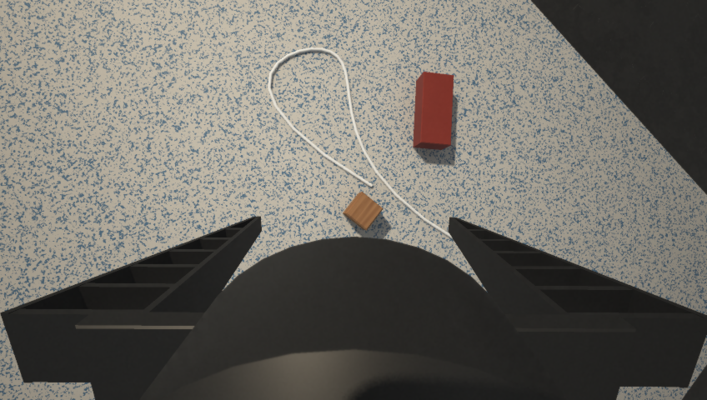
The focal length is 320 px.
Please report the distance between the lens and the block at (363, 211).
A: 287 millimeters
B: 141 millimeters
A
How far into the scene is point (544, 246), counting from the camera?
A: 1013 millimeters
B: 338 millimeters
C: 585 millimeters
B
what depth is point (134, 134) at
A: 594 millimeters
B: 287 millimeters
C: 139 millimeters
B
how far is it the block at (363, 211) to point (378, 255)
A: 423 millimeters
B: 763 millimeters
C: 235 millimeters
C
